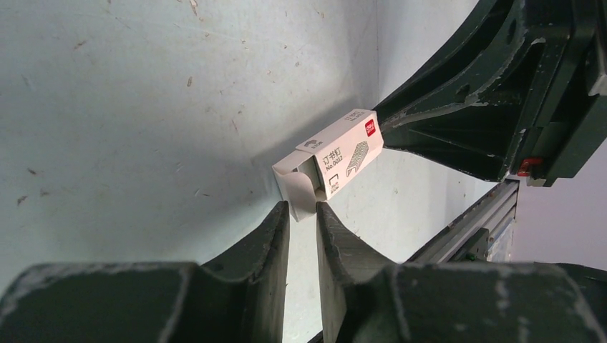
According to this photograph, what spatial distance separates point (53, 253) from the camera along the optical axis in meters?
0.096

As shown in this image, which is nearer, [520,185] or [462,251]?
[462,251]

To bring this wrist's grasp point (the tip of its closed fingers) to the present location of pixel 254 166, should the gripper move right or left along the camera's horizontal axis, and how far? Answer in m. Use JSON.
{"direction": "left", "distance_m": 0.022}

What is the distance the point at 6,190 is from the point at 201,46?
0.079m

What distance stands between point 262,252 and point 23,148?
0.075 meters

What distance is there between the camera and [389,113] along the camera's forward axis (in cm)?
18.5

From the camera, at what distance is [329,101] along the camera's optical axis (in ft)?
0.586

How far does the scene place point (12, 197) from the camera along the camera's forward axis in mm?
88

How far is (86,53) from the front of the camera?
96 millimetres

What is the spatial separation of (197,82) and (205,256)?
7.4cm

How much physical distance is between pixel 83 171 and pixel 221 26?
76 millimetres

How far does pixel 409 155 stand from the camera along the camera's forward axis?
0.845ft

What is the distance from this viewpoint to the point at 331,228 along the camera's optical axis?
0.349 feet

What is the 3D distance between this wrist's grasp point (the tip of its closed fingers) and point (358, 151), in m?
0.049

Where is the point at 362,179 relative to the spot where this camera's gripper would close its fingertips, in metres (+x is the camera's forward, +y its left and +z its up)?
(0.063, -0.041, 0.013)

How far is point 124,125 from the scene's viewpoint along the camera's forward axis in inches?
4.16

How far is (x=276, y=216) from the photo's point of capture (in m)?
0.119

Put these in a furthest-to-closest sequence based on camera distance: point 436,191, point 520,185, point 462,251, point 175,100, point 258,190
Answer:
point 520,185, point 462,251, point 436,191, point 258,190, point 175,100

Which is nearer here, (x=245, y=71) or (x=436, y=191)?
(x=245, y=71)

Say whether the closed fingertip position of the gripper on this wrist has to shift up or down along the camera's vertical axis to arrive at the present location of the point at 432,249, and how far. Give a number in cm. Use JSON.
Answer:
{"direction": "down", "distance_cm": 6.4}

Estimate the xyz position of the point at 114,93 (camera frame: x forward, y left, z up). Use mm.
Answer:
(102, 64, 27)

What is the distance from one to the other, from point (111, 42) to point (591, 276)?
1.305 feet

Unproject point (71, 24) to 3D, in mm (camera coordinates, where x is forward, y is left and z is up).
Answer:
(92, 71, 45)

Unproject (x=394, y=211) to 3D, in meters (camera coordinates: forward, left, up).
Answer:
(0.251, -0.073, -0.031)

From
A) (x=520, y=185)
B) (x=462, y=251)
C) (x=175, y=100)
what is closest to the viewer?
(x=175, y=100)

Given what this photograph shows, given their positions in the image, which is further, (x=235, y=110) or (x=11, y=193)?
(x=235, y=110)
